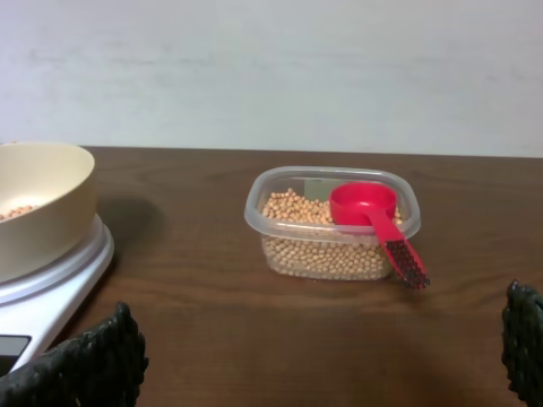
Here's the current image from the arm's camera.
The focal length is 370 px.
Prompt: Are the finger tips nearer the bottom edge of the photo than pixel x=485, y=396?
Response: nope

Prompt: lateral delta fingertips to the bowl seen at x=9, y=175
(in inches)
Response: left 12.0 inches

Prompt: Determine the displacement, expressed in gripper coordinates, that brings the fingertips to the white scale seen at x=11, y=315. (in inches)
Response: left 9.1 inches; down 5.0 inches; forward 5.7 inches

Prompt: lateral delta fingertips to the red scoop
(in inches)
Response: right 1.7 inches

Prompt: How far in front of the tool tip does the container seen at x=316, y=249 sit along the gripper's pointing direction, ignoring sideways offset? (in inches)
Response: 8.1 inches

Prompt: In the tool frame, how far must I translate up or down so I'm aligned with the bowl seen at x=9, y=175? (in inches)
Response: down 2.2 inches

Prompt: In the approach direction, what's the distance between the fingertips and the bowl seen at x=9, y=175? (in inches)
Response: 10.6 inches

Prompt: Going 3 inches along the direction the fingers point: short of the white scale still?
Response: yep

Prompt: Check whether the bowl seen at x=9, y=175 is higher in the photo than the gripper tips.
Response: yep

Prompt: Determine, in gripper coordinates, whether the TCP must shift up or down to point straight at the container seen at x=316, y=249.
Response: down

